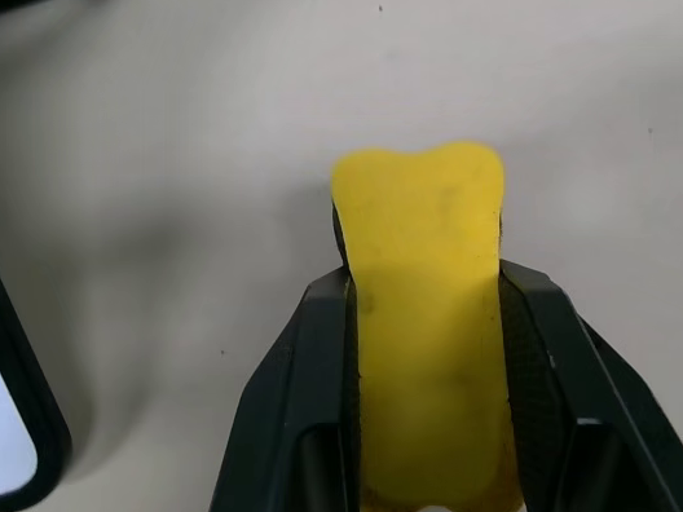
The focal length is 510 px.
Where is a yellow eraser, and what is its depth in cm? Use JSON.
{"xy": [424, 274], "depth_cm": 9.0}
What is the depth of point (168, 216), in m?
0.137
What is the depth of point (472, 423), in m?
0.084
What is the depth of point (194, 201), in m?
0.138
